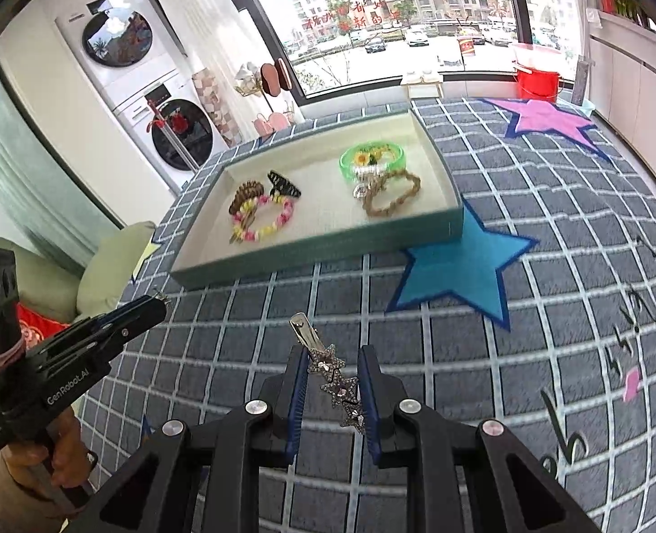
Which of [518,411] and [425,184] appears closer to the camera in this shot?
[518,411]

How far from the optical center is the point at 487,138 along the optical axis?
27.6 centimetres

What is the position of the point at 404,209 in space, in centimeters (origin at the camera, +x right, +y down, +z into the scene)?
(7.0, -5.3, 24.5)

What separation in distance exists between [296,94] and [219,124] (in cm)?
62.7

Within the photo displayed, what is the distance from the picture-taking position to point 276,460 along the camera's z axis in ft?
0.199

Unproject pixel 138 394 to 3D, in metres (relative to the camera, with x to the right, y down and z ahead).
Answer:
(-0.204, 0.132, 0.221)

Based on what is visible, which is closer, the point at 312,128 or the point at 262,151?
the point at 262,151

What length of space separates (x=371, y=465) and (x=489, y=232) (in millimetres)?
195

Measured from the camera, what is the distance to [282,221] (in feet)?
0.931

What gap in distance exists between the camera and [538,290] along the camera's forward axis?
0.157 m

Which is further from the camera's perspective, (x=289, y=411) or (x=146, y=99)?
(x=146, y=99)

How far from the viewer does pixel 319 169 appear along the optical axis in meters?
0.335

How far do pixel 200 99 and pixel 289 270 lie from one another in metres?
1.894

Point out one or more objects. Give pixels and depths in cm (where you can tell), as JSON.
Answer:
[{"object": "silver star hair clip", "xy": [334, 377], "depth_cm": 12.3}, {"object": "blue star", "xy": [465, 266], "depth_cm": 19.1}, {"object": "pink star", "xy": [548, 117]}]

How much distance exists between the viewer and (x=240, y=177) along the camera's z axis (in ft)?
1.300

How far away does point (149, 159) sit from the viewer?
1.209m

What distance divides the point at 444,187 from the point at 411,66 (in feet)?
6.279

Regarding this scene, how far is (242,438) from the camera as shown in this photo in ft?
0.194
